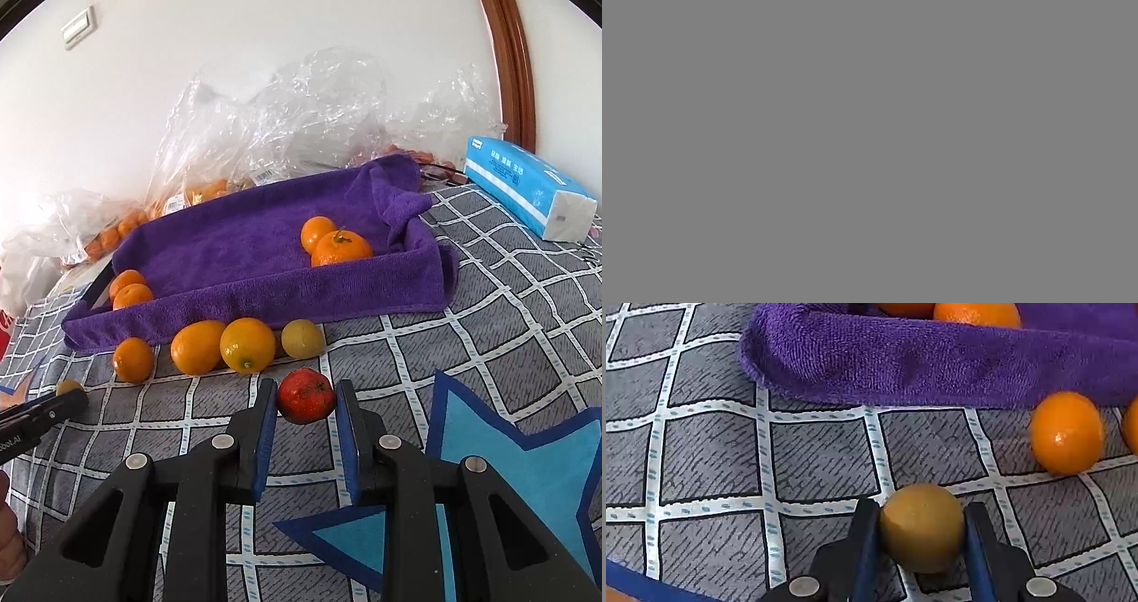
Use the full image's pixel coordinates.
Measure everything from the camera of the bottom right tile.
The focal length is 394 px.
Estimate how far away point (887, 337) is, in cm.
13.3
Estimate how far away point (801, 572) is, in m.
0.106
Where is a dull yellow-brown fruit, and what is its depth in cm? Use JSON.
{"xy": [922, 527], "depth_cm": 10.4}
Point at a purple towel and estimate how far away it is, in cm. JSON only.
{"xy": [989, 361], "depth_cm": 14.9}
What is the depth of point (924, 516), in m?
0.105
